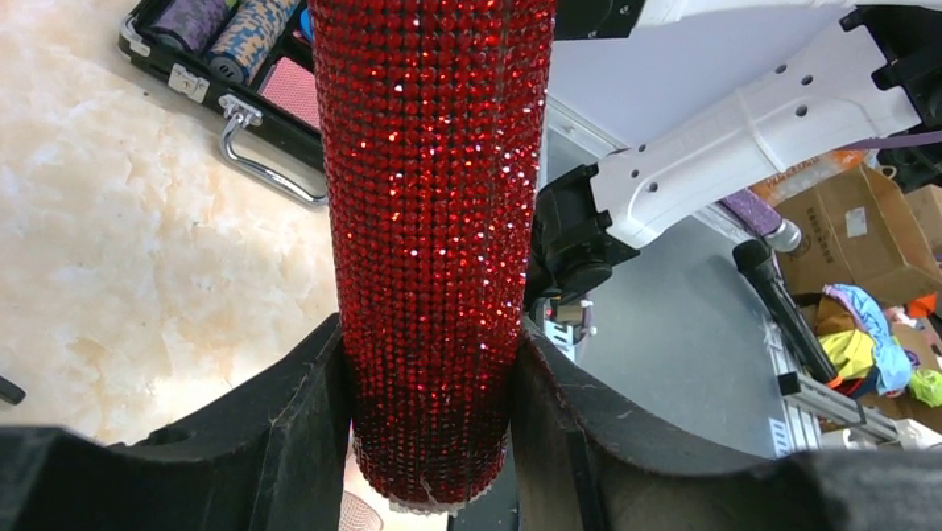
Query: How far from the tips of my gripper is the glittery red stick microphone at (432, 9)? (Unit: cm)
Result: ~9 cm
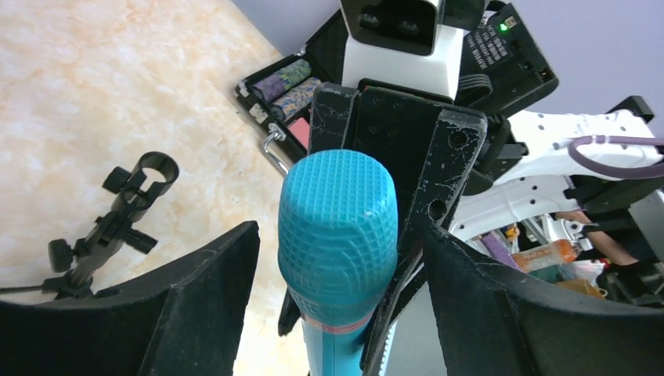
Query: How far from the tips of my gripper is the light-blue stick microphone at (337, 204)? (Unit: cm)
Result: ~5 cm
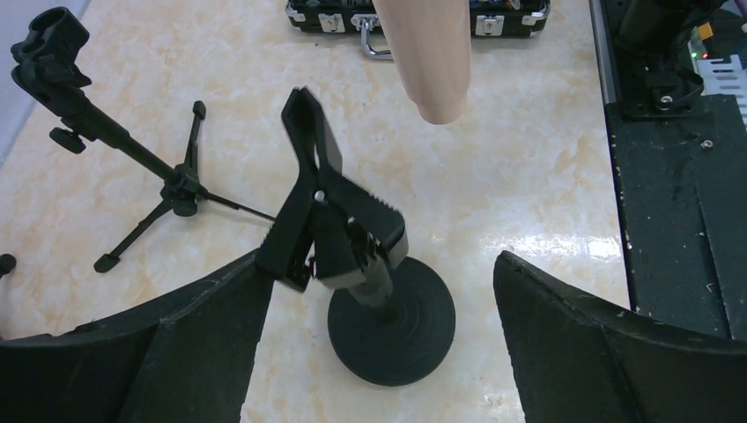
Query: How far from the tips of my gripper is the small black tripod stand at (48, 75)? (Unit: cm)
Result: ~25 cm
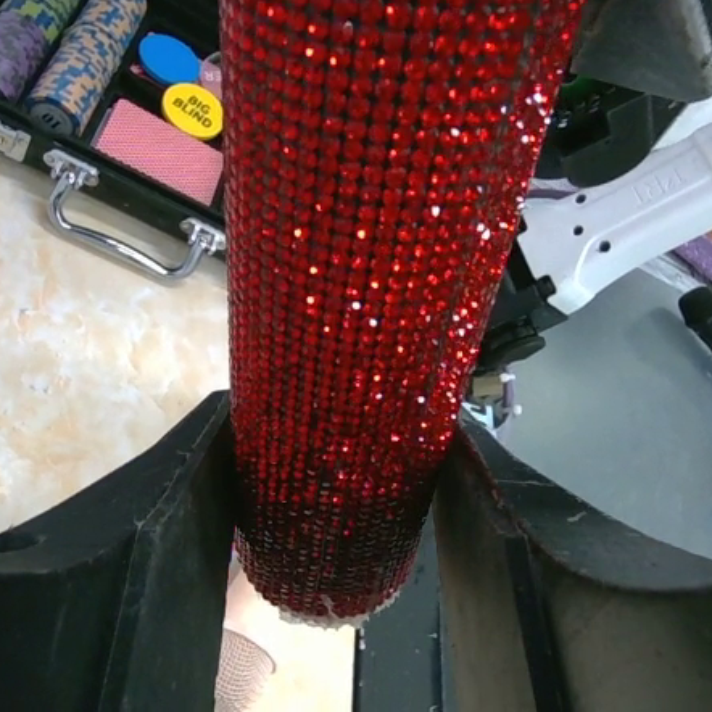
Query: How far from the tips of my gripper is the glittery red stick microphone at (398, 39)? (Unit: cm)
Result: ~9 cm
